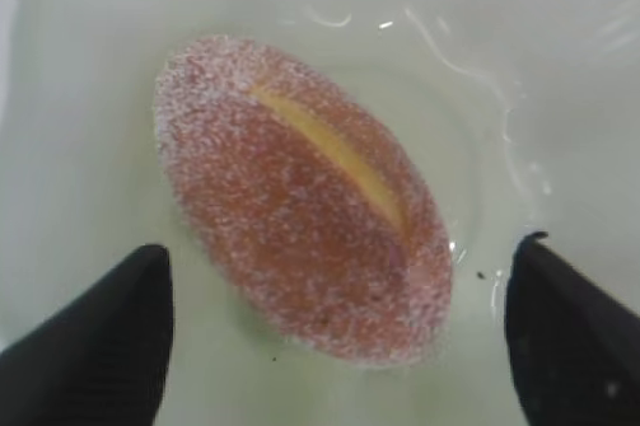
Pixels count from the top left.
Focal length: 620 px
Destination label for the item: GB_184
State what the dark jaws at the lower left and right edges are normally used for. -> Gripping objects
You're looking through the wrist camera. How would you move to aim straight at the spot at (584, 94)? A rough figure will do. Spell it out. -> Right: eighty-seven millimetres / up: three millimetres
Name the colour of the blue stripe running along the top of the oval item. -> It's yellow, not blue.
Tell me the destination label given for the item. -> The destination label is GB_184.
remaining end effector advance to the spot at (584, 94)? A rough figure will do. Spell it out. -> One hundred nine millimetres
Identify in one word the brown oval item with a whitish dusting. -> Bread
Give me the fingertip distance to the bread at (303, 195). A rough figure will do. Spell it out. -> Forty-seven millimetres
